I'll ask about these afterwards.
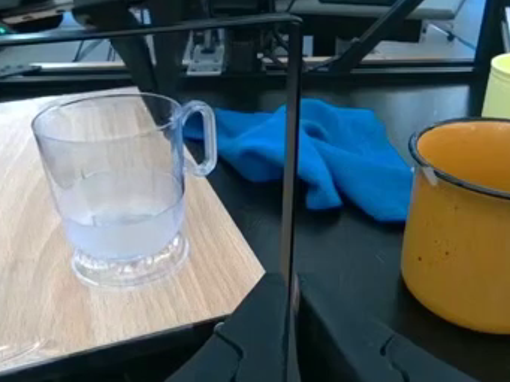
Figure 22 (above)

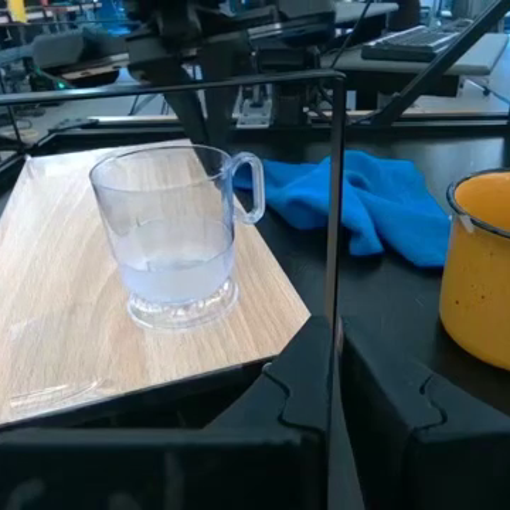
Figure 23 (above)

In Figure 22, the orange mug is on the right.
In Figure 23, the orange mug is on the right.
